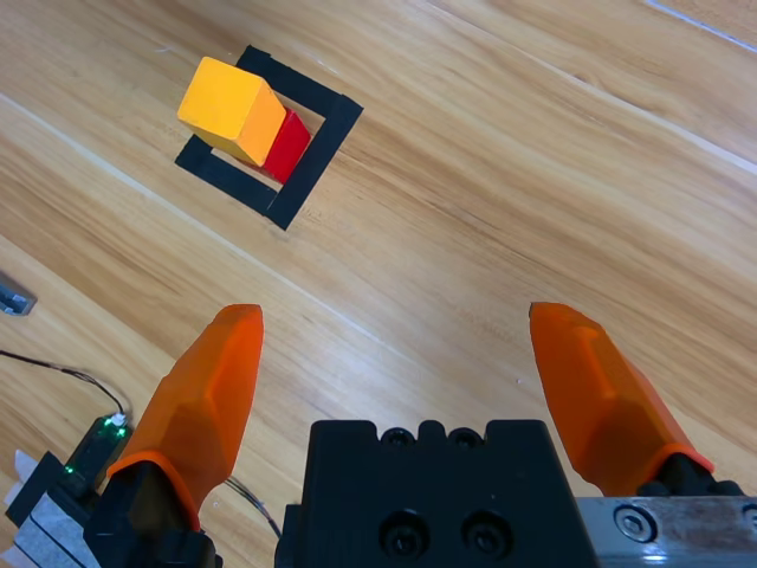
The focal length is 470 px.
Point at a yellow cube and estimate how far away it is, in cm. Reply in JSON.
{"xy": [230, 107], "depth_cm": 25.0}
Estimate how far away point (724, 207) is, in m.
0.289
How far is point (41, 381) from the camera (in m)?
0.342
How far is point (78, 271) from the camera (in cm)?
34.5
